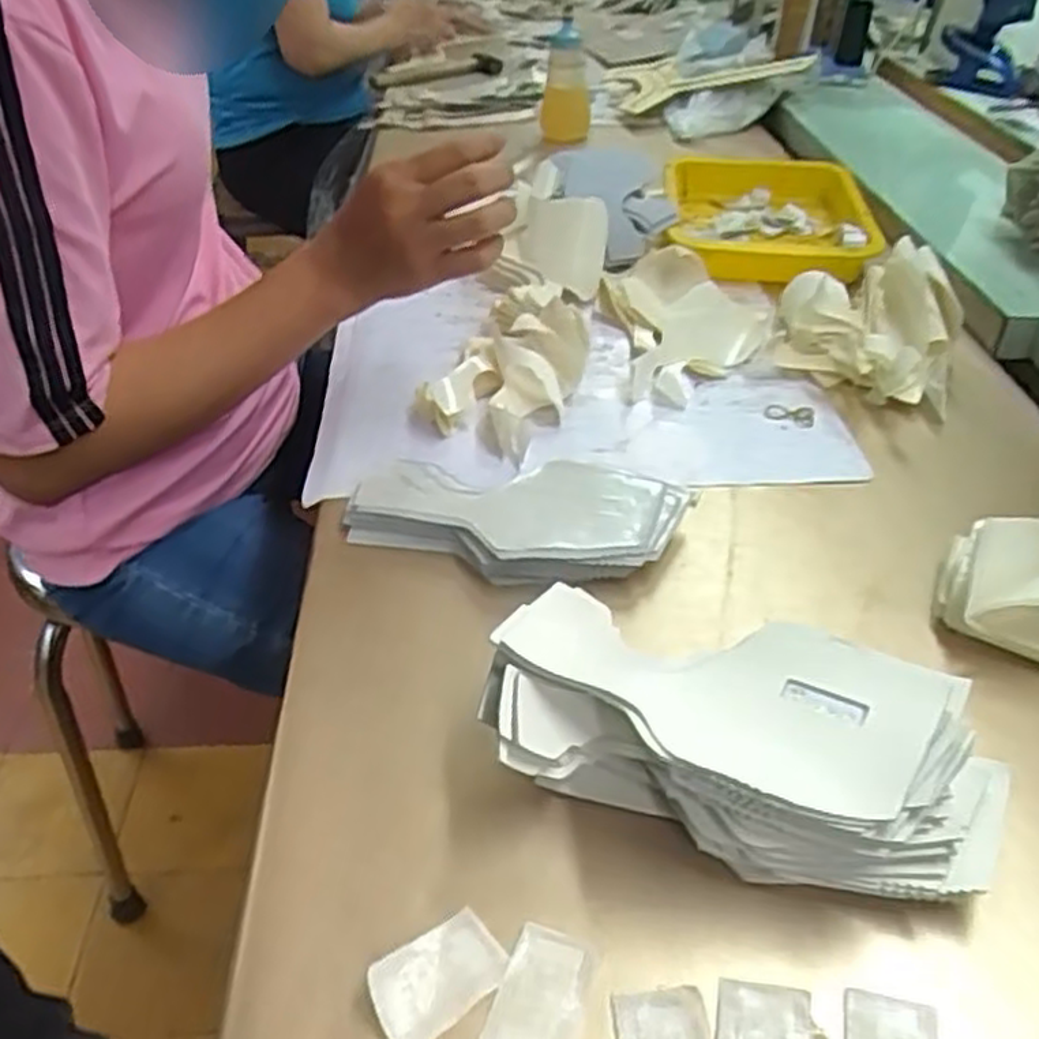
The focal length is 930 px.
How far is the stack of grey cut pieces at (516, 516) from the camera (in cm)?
57.4
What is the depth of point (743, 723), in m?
0.377
